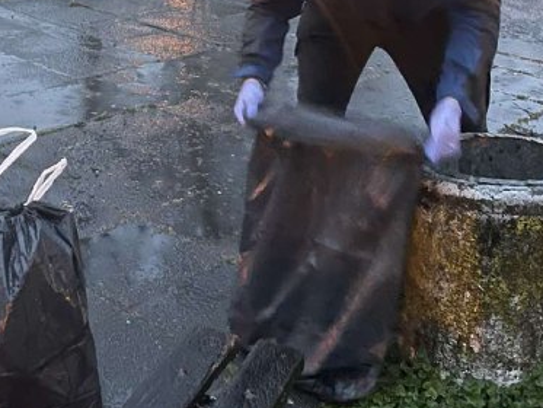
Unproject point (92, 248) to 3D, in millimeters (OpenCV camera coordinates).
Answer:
(-735, 183, 4018)

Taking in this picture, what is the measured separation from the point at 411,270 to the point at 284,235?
41cm

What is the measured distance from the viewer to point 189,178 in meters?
4.74

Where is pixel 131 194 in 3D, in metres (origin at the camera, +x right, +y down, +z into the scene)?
(-0.65, -0.04, 4.52)

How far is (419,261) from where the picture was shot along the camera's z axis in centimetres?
309

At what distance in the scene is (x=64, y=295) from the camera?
6.61 feet

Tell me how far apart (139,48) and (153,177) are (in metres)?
2.30

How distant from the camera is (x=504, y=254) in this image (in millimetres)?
2956

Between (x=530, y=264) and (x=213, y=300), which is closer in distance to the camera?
(x=530, y=264)

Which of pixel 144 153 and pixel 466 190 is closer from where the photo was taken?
pixel 466 190

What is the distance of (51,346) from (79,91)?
4011 millimetres

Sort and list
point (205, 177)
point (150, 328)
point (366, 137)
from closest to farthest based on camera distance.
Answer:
point (366, 137), point (150, 328), point (205, 177)

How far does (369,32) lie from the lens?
10.9 feet

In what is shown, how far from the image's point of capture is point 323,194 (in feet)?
9.75

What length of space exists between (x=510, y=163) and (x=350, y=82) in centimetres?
62

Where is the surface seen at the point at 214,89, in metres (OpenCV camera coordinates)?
(-0.35, -0.70, 6.02)

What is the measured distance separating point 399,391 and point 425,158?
739mm

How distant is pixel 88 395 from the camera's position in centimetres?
216

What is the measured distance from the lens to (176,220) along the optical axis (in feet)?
14.1

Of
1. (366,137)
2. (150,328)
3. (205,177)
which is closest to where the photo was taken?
(366,137)

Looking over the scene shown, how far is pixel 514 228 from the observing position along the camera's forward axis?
292cm

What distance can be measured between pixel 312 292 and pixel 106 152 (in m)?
2.16
